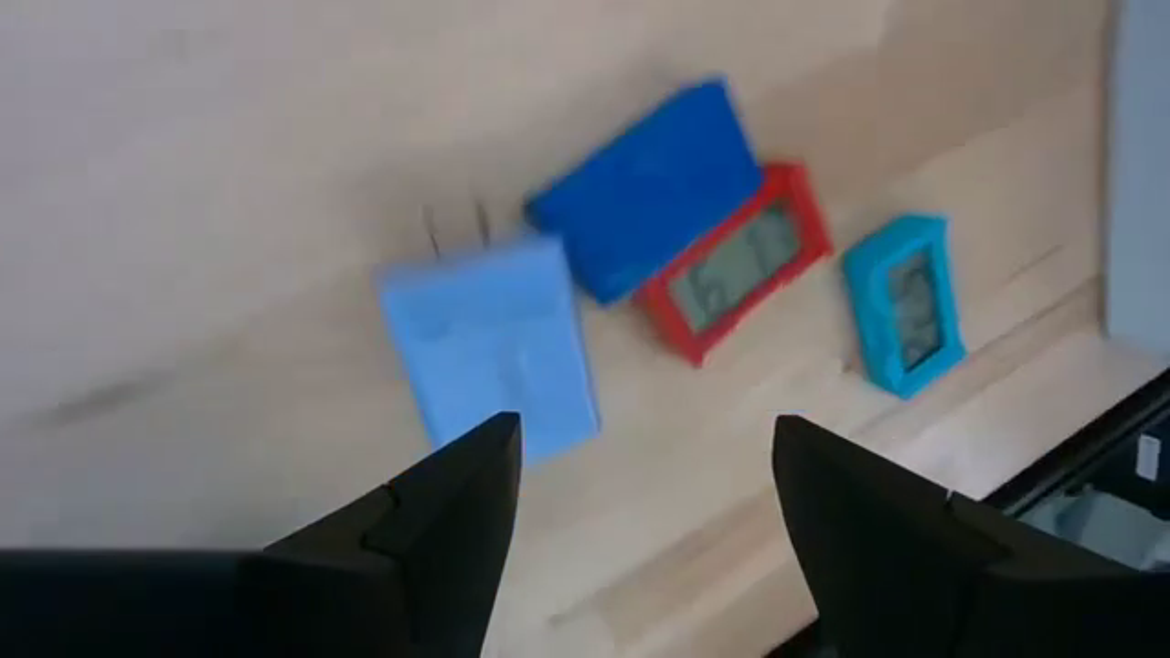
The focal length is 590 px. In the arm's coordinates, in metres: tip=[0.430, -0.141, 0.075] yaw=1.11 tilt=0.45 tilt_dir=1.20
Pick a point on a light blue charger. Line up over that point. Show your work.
Light blue charger: pixel (492, 346)
Where the gripper would land: (547, 357)
Error right in the image ≈ -0.014 m
Error up in the image ≈ 0.004 m
Image right, in the arm's axes = (cos(yaw), sin(yaw)) = (cos(1.11), sin(1.11)) = (0.445, 0.896)
Image up, in the arm's axes = (-sin(yaw), cos(yaw)) = (-0.896, 0.445)
Move = error right · image right + error up · image up = -0.014 · (0.445, 0.896) + 0.004 · (-0.896, 0.445) = (-0.010, -0.011) m
Goal = tip + move = (0.430, -0.141) + (-0.010, -0.011) = (0.420, -0.152) m
Length of the move = √((-0.010)² + (-0.011)²) = 0.015 m
Lined up before moving (within 0.02 m)? 0.015 < 0.02, so yes
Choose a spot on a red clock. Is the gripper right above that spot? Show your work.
Red clock: pixel (733, 265)
Where the gripper would land: (547, 357)
Error right in the image ≈ 0.067 m
Error up in the image ≈ 0.015 m
Image right, in the arm's axes = (cos(yaw), sin(yaw)) = (cos(1.11), sin(1.11)) = (0.445, 0.896)
Image up, in the arm's axes = (-sin(yaw), cos(yaw)) = (-0.896, 0.445)
Move = error right · image right + error up · image up = 0.067 · (0.445, 0.896) + 0.015 · (-0.896, 0.445) = (0.016, 0.067) m
Goal = tip + move = (0.430, -0.141) + (0.016, 0.067) = (0.446, -0.074) m
Length of the move = √(0.016² + 0.067²) = 0.069 m
Lined up (within 0.02 m)? 0.069 ≥ 0.02, so no
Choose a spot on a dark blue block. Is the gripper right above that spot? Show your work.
Dark blue block: pixel (651, 181)
Where the gripper would land: (547, 357)
Error right in the image ≈ 0.035 m
Error up in the image ≈ 0.042 m
Image right, in the arm's axes = (cos(yaw), sin(yaw)) = (cos(1.11), sin(1.11)) = (0.445, 0.896)
Image up, in the arm's axes = (-sin(yaw), cos(yaw)) = (-0.896, 0.445)
Move = error right · image right + error up · image up = 0.035 · (0.445, 0.896) + 0.042 · (-0.896, 0.445) = (-0.022, 0.050) m
Goal = tip + move = (0.430, -0.141) + (-0.022, 0.050) = (0.408, -0.091) m
Length of the move = √((-0.022)² + 0.050²) = 0.055 m
Lined up (within 0.02 m)? 0.055 ≥ 0.02, so no
